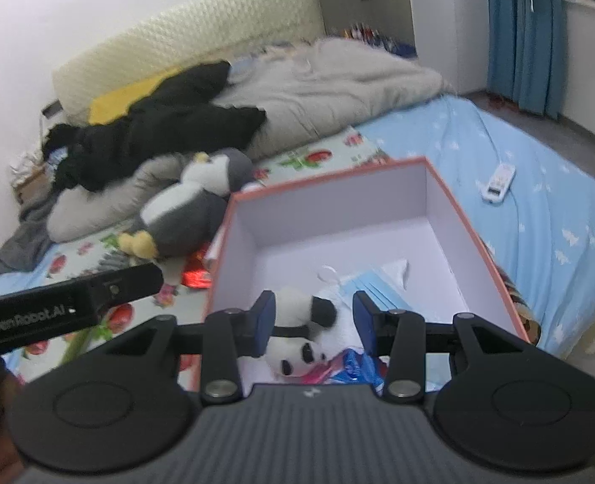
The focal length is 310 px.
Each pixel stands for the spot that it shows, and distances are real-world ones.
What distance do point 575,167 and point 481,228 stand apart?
0.370 m

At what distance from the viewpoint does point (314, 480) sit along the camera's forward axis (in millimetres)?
37

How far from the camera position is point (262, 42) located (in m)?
1.678

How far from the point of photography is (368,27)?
173.4 cm

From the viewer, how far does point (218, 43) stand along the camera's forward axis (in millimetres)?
1616

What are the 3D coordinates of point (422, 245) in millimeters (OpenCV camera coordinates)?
(195, 7, 466)

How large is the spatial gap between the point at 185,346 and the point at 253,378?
12.72 inches

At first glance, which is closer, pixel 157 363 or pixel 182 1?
pixel 157 363

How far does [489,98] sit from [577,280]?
2.245m

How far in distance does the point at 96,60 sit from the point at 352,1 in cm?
174.9

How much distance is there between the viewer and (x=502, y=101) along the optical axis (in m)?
1.853

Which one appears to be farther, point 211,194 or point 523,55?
point 523,55

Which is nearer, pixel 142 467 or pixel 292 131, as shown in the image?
pixel 142 467

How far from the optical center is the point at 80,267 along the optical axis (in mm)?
641

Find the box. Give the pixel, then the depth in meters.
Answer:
(464, 225), 0.333 meters

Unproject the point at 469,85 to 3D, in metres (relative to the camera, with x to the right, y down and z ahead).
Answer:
(1.263, -1.146, 1.855)

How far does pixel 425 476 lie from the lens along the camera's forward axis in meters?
0.035

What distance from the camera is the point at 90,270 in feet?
2.053
